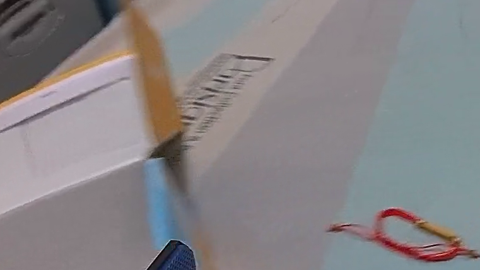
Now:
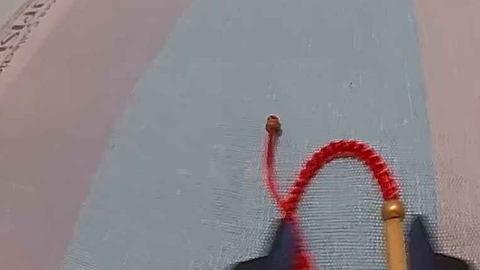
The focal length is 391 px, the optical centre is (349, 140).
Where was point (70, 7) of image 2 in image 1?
[265, 92]
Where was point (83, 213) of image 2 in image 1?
[332, 233]
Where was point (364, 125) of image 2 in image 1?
[476, 211]
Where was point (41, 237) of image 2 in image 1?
[301, 242]
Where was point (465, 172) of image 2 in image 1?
out of view
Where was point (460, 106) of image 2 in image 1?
out of view
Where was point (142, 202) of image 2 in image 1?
[370, 232]
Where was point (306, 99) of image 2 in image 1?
[449, 195]
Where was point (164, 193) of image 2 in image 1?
[383, 229]
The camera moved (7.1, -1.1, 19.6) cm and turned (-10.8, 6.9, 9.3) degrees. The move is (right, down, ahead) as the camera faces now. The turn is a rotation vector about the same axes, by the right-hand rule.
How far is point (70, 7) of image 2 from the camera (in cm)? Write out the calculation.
In image 1: (265, 92)
Lens distortion: too large to triangulate
Depth by eye ≈ 27.8 cm
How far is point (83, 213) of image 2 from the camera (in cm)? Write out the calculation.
In image 1: (332, 233)
Lens distortion: too large to triangulate
Depth by eye ≈ 14.2 cm
